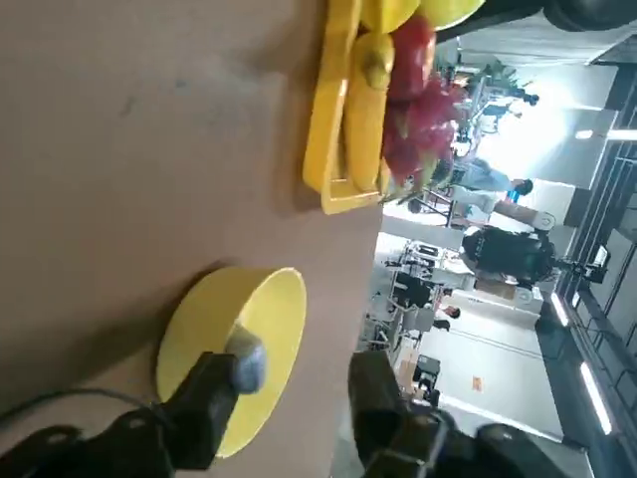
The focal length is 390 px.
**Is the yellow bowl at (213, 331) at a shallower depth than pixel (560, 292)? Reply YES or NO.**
YES.

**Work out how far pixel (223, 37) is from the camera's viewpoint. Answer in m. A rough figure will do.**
Roughly 0.20 metres.

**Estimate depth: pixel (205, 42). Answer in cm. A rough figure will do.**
Roughly 19 centimetres.

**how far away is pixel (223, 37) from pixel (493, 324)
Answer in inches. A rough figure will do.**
Roughly 279 inches.

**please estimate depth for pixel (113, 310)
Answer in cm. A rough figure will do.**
Roughly 18 centimetres.

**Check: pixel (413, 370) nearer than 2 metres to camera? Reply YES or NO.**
NO.

